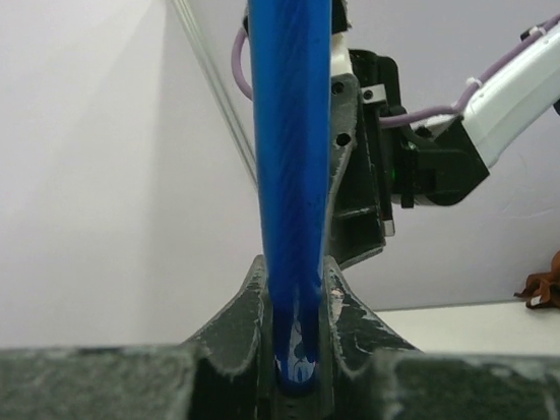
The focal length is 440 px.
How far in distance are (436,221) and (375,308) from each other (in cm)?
30.3

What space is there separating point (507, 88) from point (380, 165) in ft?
0.64

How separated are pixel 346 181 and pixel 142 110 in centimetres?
82.0

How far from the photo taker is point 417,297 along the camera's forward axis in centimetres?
102.1

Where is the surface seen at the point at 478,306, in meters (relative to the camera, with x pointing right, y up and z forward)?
(0.392, -0.191, 0.844)

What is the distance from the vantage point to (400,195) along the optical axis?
34.2 cm

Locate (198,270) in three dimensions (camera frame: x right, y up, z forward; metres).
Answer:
(-0.178, -0.132, 0.981)

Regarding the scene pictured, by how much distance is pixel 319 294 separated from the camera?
0.10m

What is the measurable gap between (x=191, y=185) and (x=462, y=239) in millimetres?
610

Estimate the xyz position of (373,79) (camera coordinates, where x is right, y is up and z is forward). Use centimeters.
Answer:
(7.1, 9.8, 32.8)

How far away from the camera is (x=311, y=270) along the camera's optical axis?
0.10m

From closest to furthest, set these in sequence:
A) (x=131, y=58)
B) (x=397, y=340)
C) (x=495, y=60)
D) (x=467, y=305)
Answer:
1. (x=397, y=340)
2. (x=495, y=60)
3. (x=467, y=305)
4. (x=131, y=58)

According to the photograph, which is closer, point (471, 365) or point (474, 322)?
point (471, 365)

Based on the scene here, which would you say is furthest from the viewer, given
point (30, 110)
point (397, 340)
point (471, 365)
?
point (30, 110)

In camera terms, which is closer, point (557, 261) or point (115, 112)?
point (557, 261)

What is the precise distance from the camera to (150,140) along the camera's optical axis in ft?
3.16

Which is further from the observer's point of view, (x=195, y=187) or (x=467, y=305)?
(x=195, y=187)

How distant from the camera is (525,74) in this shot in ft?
1.23

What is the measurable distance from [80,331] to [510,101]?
29.36 inches

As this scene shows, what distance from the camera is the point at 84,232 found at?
0.82 m

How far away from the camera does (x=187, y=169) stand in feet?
3.34

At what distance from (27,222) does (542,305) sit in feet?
2.96

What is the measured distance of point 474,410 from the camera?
1.22 inches
